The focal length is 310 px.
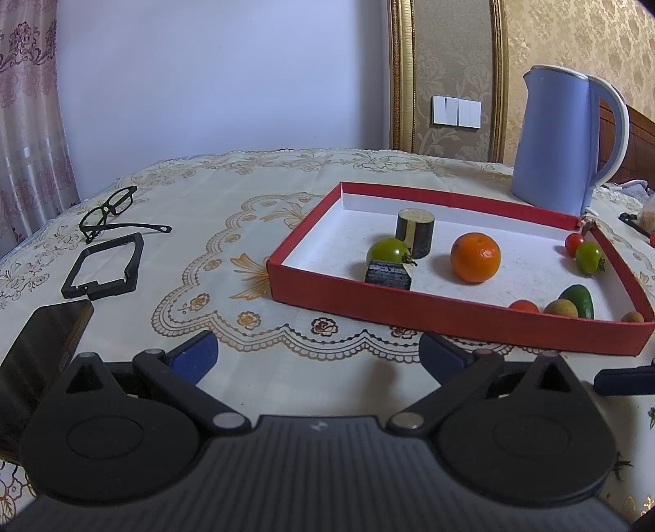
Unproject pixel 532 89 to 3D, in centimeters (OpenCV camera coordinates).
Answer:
(33.5, -26.7, 33.4)

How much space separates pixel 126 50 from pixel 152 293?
1.027 metres

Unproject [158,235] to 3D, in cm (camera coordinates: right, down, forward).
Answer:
(-19.2, -2.9, 32.9)

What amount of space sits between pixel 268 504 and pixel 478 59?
3.495ft

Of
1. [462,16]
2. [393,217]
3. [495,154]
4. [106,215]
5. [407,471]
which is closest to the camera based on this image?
[407,471]

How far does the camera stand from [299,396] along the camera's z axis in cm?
15.2

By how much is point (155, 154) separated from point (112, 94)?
30.1 cm

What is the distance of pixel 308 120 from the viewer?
896 mm

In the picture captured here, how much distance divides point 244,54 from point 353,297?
0.916 m

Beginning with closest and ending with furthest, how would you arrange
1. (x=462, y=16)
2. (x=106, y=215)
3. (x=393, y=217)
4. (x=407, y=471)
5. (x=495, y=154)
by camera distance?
(x=407, y=471) < (x=393, y=217) < (x=106, y=215) < (x=462, y=16) < (x=495, y=154)

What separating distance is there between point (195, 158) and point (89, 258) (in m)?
0.469

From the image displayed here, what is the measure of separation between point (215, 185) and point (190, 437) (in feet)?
1.546

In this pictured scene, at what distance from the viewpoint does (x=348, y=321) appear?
0.664 ft

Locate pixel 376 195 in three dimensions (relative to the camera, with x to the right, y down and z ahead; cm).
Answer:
(6.6, -7.3, 34.3)

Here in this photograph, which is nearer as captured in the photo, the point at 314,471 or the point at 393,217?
the point at 314,471

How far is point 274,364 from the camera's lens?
0.171m

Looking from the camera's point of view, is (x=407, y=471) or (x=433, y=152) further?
(x=433, y=152)

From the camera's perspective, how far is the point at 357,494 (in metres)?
0.038

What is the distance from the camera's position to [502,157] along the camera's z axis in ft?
2.814

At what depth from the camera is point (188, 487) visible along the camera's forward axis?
0.037 metres

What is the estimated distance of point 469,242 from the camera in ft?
0.724

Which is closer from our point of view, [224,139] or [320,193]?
[320,193]

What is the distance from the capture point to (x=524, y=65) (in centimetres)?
72.5
